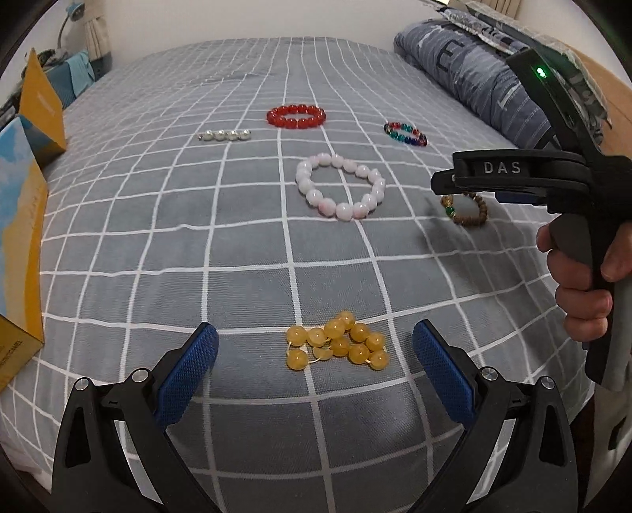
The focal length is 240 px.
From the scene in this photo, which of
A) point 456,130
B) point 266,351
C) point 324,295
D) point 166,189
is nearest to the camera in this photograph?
point 266,351

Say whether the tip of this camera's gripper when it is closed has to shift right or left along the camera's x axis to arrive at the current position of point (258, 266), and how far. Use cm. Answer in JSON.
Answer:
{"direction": "left", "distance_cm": 3.1}

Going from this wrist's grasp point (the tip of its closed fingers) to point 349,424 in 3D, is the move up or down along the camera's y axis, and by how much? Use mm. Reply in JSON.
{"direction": "down", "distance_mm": 39}

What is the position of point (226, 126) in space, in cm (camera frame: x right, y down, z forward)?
(-10.3, -15.7, 24.1)

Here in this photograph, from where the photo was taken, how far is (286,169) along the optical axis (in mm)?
189

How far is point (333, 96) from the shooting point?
0.363 m

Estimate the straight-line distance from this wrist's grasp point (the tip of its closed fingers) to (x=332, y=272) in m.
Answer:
0.030

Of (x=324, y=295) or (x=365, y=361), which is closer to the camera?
(x=365, y=361)

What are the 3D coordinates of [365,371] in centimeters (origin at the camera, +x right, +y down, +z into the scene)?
(2.5, 5.4, 10.7)

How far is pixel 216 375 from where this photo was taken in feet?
0.321

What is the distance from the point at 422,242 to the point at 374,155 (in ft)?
0.372

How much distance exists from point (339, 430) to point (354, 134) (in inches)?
10.87

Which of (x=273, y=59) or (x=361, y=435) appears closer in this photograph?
(x=361, y=435)

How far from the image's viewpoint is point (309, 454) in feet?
0.264

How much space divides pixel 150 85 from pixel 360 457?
33.41 inches

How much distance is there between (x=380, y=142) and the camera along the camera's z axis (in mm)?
246

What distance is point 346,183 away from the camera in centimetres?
18.8

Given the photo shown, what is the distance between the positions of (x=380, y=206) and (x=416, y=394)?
132 millimetres

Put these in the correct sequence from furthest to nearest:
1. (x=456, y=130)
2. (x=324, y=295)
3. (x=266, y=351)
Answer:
(x=456, y=130) > (x=324, y=295) > (x=266, y=351)

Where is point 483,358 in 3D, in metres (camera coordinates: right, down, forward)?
(0.102, 0.060, 0.111)

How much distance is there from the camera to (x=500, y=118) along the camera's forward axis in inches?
17.80

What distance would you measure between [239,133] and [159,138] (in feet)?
0.346

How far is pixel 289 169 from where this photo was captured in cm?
18.9

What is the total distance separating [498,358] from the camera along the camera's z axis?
0.111 metres

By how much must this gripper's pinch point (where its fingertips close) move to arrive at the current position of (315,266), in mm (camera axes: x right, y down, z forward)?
(1, -31, 9)

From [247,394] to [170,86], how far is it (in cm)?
68.3

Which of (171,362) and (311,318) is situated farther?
(311,318)
